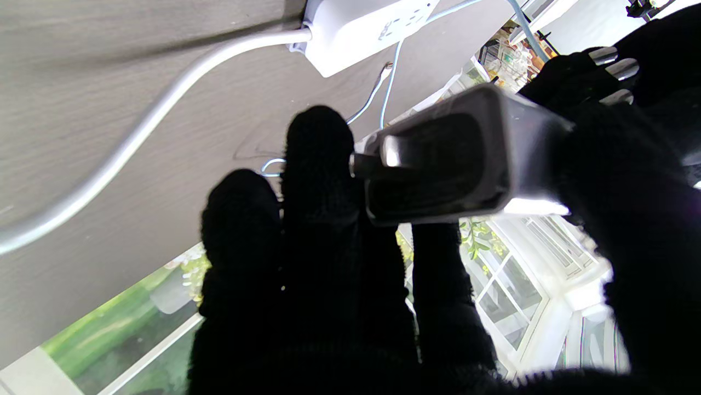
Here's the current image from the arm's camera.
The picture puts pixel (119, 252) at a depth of 10.8 in.
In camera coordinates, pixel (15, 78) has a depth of 3.9 in.
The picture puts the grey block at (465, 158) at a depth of 2.9 in.
